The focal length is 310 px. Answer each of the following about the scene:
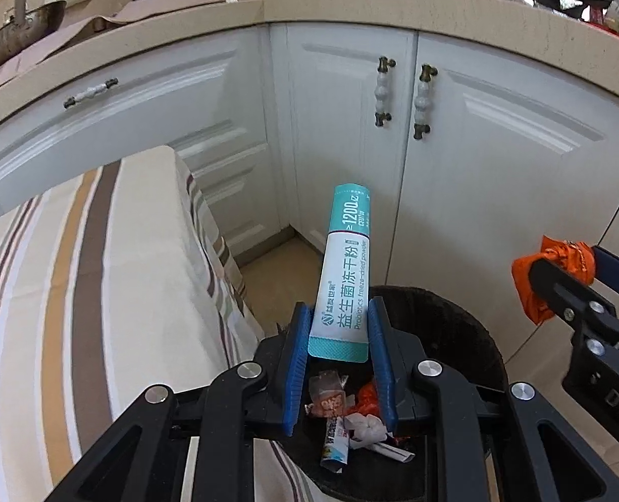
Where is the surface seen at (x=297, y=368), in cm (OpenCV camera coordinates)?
(-0.4, 3.5, 8.8)

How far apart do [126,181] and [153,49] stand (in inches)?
14.67

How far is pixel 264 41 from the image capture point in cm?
59.2

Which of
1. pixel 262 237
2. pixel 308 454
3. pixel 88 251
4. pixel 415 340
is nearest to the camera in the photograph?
pixel 415 340

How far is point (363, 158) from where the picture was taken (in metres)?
0.571

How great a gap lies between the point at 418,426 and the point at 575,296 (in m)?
0.092

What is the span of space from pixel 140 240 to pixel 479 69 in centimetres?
42.0

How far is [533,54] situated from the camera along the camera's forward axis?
0.215 meters

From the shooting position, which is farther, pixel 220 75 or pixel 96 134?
pixel 220 75

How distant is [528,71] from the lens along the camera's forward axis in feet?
0.805

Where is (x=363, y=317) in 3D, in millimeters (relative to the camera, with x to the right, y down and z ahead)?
(22, 27, 123)

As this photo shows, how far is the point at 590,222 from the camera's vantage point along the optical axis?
268 mm

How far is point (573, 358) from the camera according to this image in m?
0.070

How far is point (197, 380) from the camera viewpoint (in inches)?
5.57

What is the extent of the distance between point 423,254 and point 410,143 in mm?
219

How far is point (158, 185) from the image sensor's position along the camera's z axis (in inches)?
11.10

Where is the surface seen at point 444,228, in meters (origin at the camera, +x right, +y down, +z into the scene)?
(0.230, -0.037, 0.494)

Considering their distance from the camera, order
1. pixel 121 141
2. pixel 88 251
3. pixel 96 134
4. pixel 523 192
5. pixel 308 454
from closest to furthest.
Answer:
pixel 88 251, pixel 308 454, pixel 523 192, pixel 96 134, pixel 121 141

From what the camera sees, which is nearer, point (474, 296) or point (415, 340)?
point (415, 340)

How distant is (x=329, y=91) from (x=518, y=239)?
0.435 meters

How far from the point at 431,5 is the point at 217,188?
0.645m

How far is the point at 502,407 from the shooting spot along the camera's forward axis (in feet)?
0.204

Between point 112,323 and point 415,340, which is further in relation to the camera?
point 112,323
